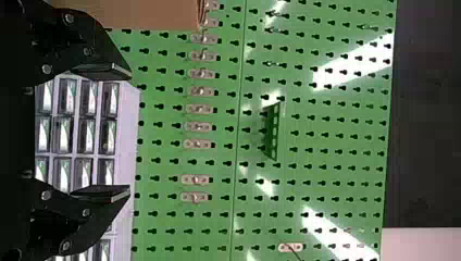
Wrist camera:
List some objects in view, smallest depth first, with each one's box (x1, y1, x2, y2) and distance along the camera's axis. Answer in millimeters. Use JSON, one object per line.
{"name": "green perforated pegboard", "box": [112, 0, 396, 261], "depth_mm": 747}
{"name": "small metal pegboard hook", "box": [264, 26, 289, 35], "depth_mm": 765}
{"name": "small metal pegboard hook", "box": [358, 24, 379, 32], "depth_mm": 805}

